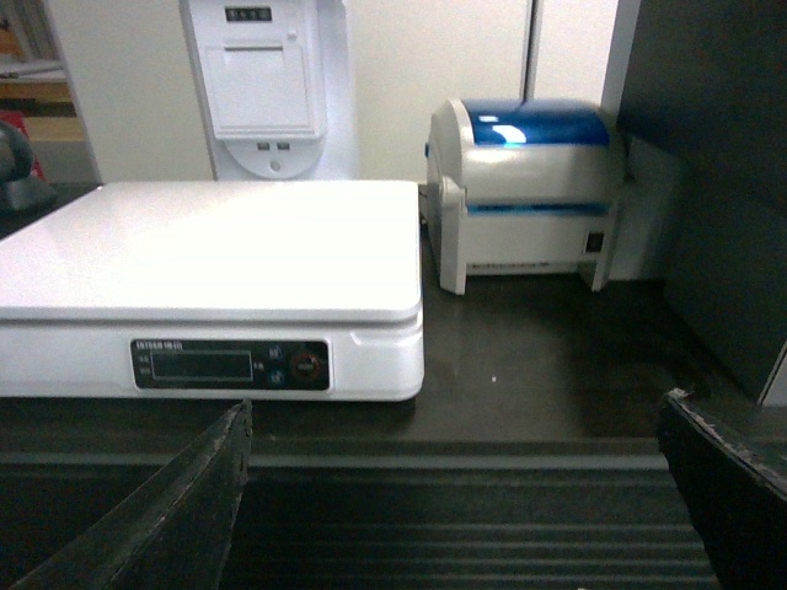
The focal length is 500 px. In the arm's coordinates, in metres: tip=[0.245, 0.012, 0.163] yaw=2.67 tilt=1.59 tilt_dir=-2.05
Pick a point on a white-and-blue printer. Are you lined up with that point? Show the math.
White-and-blue printer: pixel (530, 191)
Going straight down, the gripper lands: below the image
Gap right in the image ≈ 0.104 m
Gap up in the image ≈ 0.372 m
Image right, in the arm's axes = (cos(yaw), sin(yaw)) = (cos(2.67), sin(2.67)) = (-0.891, 0.454)
Image up, in the arm's axes = (-sin(yaw), cos(yaw)) = (-0.454, -0.891)
Move = gap right · image right + gap up · image up = 0.104 · (-0.891, 0.454) + 0.372 · (-0.454, -0.891) = (-0.262, -0.284) m
Goal = tip + move = (0.245, 0.012) + (-0.262, -0.284) = (-0.017, -0.272) m
Length of the move = √((-0.262)² + (-0.284)²) = 0.386 m
Lined up (within 0.02 m)? 0.386 ≥ 0.02, so no
